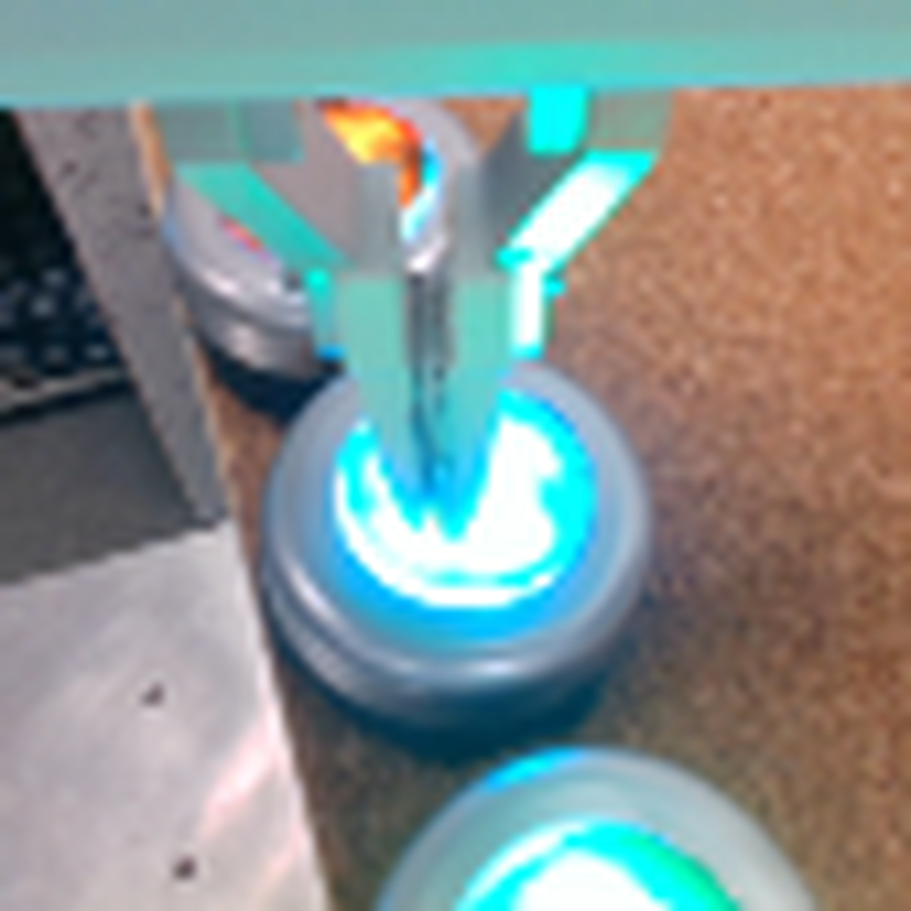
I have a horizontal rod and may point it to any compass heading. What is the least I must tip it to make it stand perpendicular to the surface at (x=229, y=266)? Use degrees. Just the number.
71

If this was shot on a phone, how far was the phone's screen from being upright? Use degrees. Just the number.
59

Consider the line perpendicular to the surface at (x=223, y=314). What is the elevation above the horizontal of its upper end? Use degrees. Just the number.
7

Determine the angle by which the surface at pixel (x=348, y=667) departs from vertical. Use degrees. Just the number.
11

